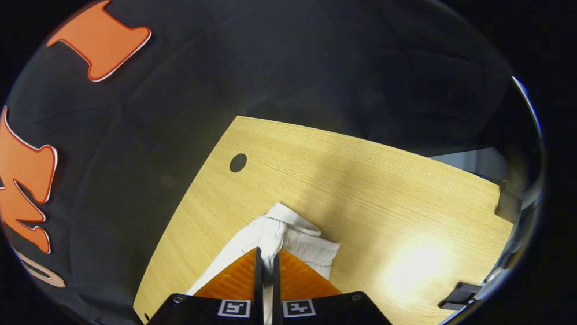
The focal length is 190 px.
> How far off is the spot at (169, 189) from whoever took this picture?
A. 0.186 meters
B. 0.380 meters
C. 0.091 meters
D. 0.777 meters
B.
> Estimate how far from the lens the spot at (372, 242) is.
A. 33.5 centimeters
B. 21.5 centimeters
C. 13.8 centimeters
B.
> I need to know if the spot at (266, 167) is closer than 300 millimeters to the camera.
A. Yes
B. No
B.
